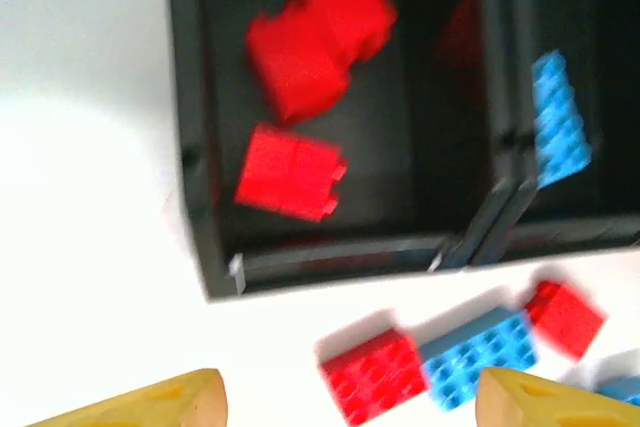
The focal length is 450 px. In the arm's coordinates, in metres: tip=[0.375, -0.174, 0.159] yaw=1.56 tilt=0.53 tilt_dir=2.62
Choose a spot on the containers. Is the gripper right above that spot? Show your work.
Containers: pixel (321, 264)
Spot straight below the gripper: (276, 296)
Error right in the image: about 0.016 m
Error up in the image: about 0.019 m
Image right, in the arm's axes = (cos(yaw), sin(yaw)) = (cos(1.56), sin(1.56)) = (0.011, 1.000)
Image up, in the arm's axes = (-sin(yaw), cos(yaw)) = (-1.000, 0.011)
Move = error right * image right + error up * image up = 0.016 * (0.011, 1.000) + 0.019 * (-1.000, 0.011) = (-0.019, 0.016) m
Goal = tip + move = (0.375, -0.174) + (-0.019, 0.016) = (0.356, -0.158) m
Distance to move = sqrt((-0.019)^2 + 0.016^2) = 0.025 m
Lined up (within 0.02 m)? 0.025 >= 0.02, so no
